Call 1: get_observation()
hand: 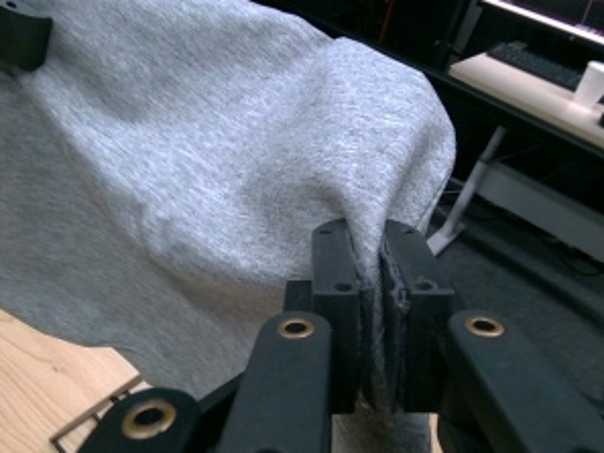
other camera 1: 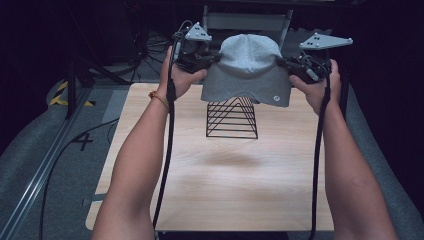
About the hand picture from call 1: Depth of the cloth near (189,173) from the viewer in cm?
The camera is 15.4 cm from the cloth near (189,173).
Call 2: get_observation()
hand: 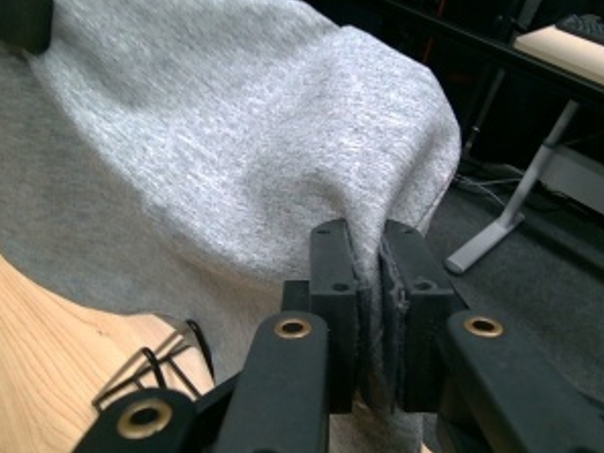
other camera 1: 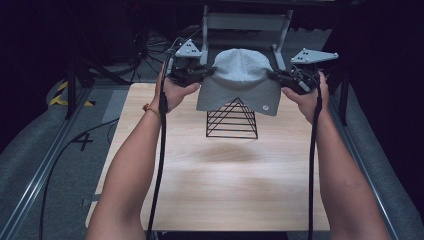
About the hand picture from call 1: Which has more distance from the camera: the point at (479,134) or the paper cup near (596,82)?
I'd go with the point at (479,134).
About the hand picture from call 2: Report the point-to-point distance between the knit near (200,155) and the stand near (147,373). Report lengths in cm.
That's roughly 28.0 cm.
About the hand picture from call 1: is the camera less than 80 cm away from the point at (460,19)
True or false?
false
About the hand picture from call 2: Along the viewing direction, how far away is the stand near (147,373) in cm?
Looks like 37.3 cm.
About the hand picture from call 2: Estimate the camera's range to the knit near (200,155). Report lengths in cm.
That's 15.4 cm.
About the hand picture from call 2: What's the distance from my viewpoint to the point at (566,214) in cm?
It's roughly 178.8 cm from the lens.
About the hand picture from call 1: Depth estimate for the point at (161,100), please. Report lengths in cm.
I'd say 17.0 cm.
